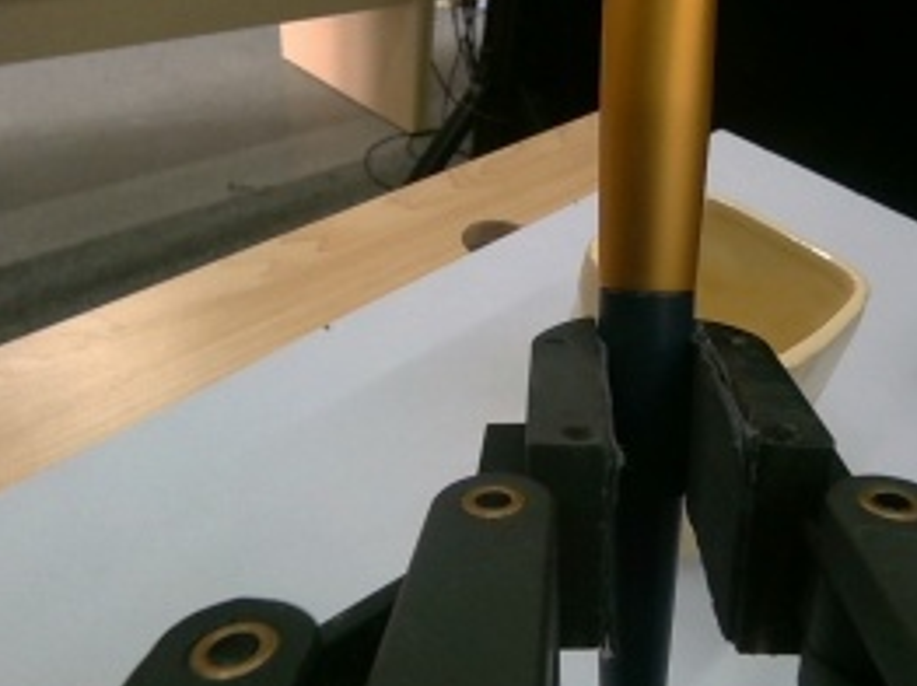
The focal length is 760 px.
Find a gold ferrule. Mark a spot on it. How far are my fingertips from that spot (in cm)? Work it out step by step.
Where the fingertips would meet: pixel (635, 418), depth ≈ 11.2 cm
Gold ferrule: pixel (645, 145), depth ≈ 9.2 cm
Forward = object depth − fingertip depth = 9.2 − 11.2 = -2.0 cm
Right of the fingertips ≈ -0.1 cm
Down from the fingertips ≈ -3.4 cm
Total distance = √(forward² + right² + down²) = √((-2.0)² + (-0.1)² + (-3.4)²) = 3.9 cm
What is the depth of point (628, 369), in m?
0.101
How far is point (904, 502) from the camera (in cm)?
7.4
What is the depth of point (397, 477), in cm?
30.7
